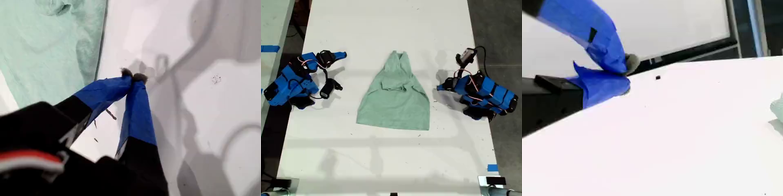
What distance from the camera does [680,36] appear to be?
4.843ft

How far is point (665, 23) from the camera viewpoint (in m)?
1.42

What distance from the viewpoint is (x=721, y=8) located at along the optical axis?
1576 millimetres

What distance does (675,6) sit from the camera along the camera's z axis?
142.7 centimetres

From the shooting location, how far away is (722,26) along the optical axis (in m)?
1.61

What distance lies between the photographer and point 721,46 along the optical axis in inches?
64.52

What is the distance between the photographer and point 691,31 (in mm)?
1507
